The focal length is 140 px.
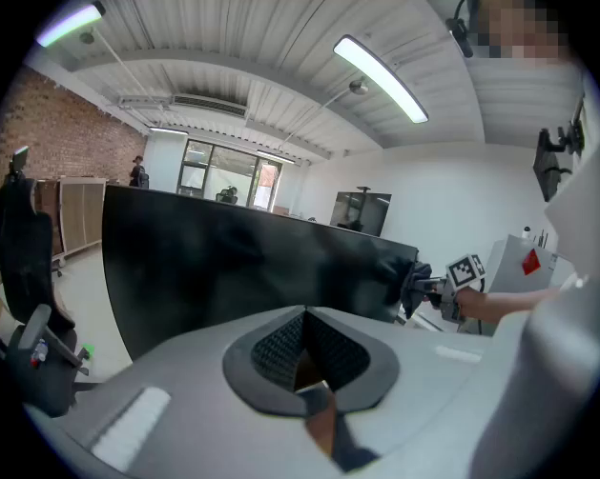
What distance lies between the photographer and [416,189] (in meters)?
1.731

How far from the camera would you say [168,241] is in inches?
4.52

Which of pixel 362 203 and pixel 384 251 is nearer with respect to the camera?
pixel 384 251

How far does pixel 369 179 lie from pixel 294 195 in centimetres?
301.9

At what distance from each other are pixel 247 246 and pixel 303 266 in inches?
2.94

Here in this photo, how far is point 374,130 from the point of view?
200.2cm

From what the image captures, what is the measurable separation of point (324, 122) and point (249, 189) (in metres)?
3.434

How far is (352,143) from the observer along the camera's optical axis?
273.0 cm

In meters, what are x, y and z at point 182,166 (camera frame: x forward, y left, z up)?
(3.677, 3.855, 2.404)

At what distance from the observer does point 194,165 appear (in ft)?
12.593

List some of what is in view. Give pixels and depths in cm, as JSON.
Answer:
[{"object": "screen", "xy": [224, 272], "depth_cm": 14.3}]

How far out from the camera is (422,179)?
1.643 m

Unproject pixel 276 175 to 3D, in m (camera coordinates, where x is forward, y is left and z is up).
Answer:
(5.023, 0.880, 2.355)

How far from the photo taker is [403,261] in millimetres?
321

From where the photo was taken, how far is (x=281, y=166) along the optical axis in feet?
15.993

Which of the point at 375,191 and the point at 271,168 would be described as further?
the point at 271,168

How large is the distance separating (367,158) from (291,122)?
1751 mm
